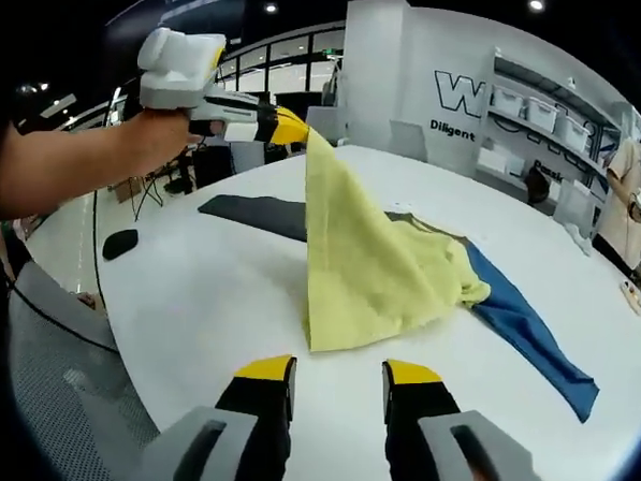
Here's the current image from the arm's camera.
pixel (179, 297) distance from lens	10.1 inches
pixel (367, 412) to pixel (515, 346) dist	8.6 inches
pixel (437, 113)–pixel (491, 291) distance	99.3 inches
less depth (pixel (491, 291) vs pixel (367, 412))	pixel (367, 412)
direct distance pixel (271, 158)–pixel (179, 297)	82.8 inches
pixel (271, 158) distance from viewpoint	84.0 inches
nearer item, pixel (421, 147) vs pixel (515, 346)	pixel (515, 346)
